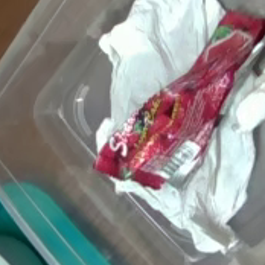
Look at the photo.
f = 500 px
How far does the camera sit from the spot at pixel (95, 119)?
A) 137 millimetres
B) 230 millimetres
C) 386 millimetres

C)

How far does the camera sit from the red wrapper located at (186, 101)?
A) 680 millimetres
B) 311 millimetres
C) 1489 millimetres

B)

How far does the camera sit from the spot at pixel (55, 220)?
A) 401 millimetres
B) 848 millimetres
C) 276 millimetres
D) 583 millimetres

A)

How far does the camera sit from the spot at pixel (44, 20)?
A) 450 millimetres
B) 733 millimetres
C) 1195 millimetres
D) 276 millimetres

D)

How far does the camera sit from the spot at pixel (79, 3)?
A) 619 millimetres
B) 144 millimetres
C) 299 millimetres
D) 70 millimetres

C)

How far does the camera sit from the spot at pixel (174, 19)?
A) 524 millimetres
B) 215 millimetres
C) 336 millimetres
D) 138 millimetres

C)

